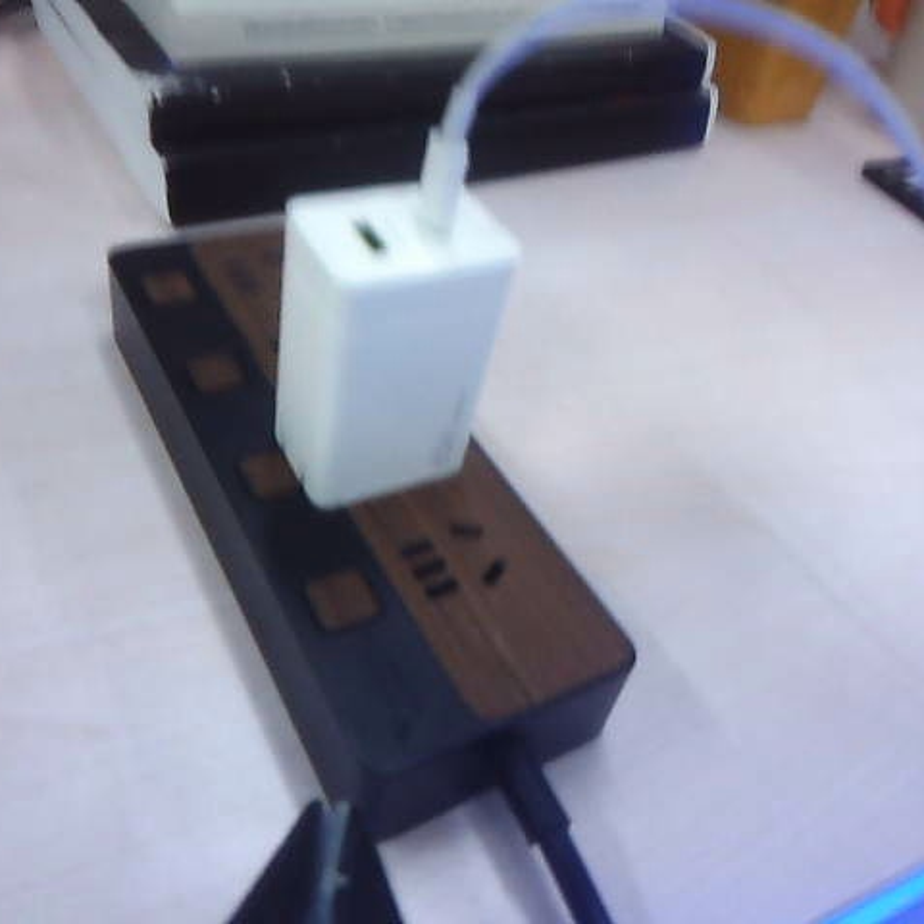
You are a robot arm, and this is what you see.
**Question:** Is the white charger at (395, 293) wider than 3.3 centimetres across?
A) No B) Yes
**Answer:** B

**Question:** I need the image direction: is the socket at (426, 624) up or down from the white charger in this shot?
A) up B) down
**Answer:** B

